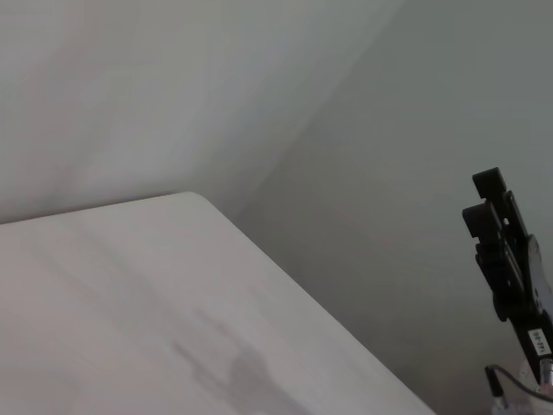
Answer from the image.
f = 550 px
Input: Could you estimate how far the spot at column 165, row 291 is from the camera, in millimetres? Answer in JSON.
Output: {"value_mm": 544}
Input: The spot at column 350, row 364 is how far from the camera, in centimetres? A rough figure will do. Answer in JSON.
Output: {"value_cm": 67}
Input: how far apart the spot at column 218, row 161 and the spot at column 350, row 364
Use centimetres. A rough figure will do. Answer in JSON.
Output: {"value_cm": 33}
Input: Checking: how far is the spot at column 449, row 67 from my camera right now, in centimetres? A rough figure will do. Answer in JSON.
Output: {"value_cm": 90}
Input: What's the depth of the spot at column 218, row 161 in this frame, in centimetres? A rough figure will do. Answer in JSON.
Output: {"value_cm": 79}
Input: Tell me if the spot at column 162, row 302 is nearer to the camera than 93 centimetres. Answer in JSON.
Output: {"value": true}
